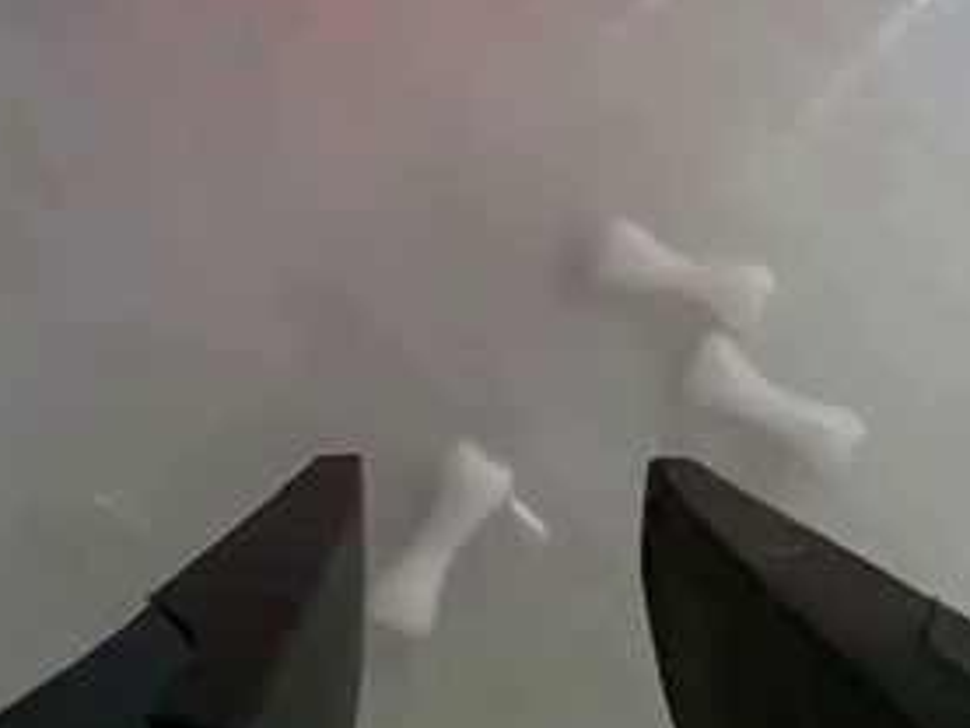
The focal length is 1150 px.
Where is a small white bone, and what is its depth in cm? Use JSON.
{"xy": [635, 264], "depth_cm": 15.7}
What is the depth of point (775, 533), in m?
0.09
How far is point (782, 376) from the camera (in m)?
0.16
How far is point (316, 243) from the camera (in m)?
0.15
